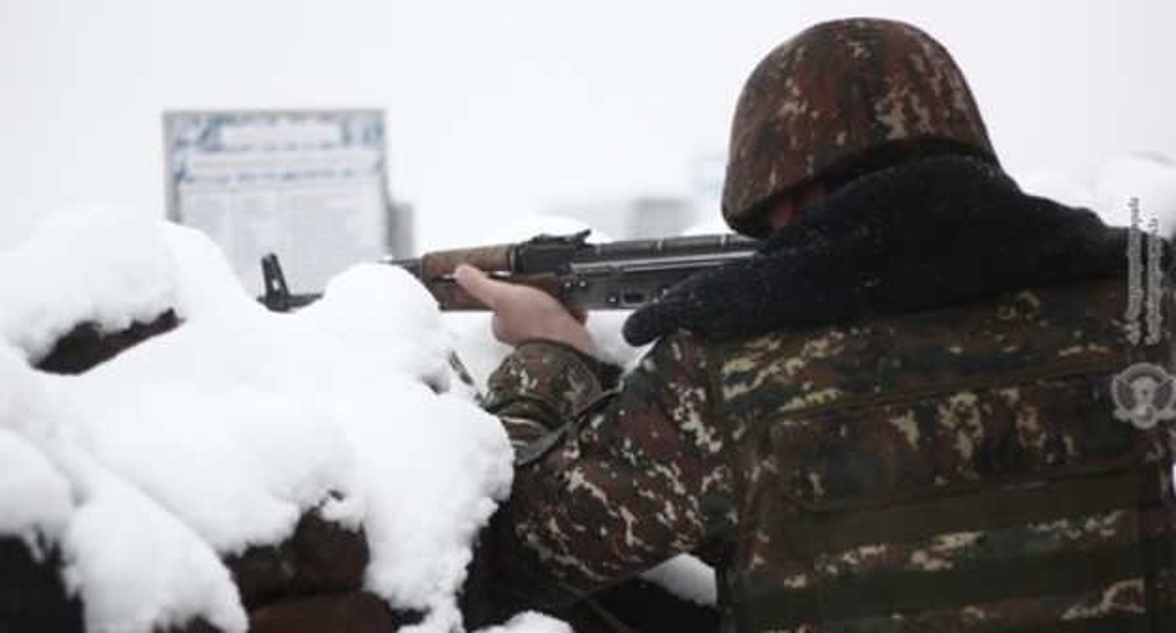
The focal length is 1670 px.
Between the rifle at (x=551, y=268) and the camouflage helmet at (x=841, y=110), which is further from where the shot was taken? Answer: the rifle
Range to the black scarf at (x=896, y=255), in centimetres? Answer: 156.9 cm
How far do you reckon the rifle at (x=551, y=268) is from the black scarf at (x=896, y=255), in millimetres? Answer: 594 mm
